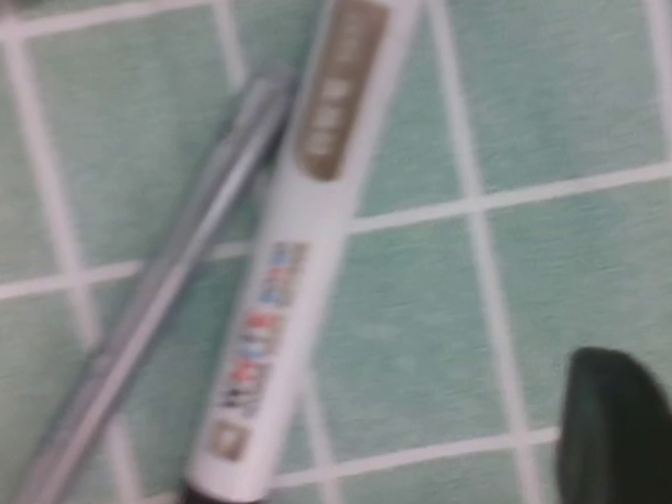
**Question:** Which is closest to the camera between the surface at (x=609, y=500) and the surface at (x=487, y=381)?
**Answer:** That would be the surface at (x=609, y=500).

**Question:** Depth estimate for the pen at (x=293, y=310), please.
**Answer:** Estimated at 14.5 centimetres.

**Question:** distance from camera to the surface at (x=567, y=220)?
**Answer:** Close to 15.1 centimetres.

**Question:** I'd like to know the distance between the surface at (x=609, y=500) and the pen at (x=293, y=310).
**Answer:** I get 7.8 centimetres.

